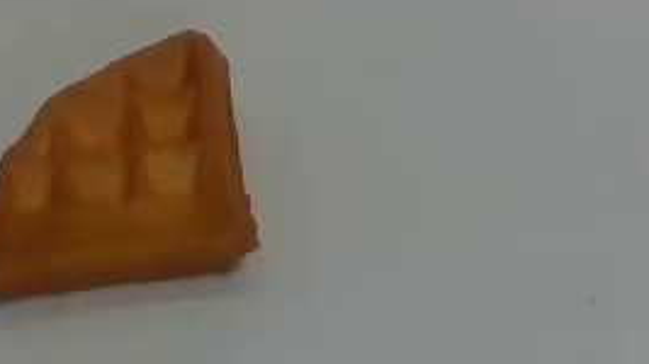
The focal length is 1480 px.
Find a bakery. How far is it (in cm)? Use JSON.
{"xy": [120, 173], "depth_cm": 45.5}
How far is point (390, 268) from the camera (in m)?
0.473
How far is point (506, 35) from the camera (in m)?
0.538
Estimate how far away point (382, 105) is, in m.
0.514
